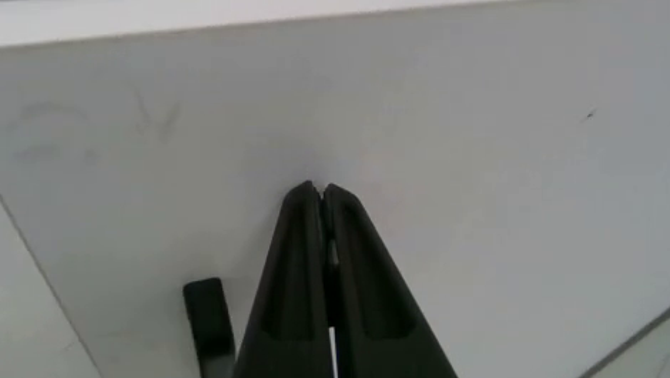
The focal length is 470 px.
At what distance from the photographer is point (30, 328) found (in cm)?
71.9

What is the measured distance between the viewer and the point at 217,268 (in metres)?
0.130

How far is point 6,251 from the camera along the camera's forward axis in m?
0.808

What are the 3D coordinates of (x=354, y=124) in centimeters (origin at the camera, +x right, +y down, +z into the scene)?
(0.5, -1.6, 11.9)

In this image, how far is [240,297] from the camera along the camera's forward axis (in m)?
0.140

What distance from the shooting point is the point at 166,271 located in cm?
12.5

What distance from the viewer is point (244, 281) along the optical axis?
0.137 metres

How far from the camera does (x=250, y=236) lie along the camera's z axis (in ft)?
0.418

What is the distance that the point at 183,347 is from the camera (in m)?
0.147

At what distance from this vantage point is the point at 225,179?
0.114 m
